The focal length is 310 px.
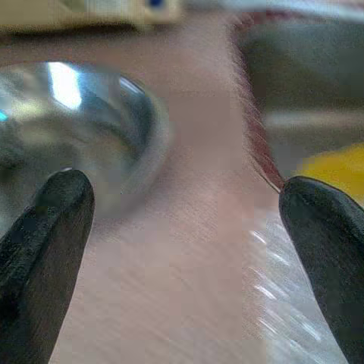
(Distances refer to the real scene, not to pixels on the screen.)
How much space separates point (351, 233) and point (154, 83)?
22.1 cm

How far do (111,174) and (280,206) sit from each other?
4.34 inches

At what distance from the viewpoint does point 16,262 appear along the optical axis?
5.9 centimetres

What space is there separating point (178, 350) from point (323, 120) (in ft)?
1.37

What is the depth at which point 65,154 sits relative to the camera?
0.20 metres

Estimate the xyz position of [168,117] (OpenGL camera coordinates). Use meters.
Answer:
(-0.010, 0.047, -0.224)

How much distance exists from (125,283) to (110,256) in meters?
0.02

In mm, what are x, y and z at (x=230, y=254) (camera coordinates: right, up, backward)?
(23, -34, -145)

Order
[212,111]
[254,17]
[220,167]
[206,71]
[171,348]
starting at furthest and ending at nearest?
[254,17] → [206,71] → [212,111] → [220,167] → [171,348]

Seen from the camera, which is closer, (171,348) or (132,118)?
(171,348)

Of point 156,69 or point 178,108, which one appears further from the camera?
point 156,69

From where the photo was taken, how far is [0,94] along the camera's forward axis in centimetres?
20.0

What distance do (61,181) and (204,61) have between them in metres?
0.23

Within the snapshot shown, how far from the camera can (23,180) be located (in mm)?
183

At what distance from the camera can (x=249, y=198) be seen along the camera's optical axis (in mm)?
171

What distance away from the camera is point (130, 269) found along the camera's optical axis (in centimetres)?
14.2

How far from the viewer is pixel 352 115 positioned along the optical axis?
44.6cm

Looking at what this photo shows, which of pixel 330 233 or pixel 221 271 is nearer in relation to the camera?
pixel 330 233

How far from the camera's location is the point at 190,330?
12.2 cm

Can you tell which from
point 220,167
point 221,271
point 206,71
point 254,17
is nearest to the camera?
point 221,271

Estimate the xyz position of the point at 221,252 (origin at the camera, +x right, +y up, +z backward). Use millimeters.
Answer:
(19, -33, -147)

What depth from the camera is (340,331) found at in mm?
74
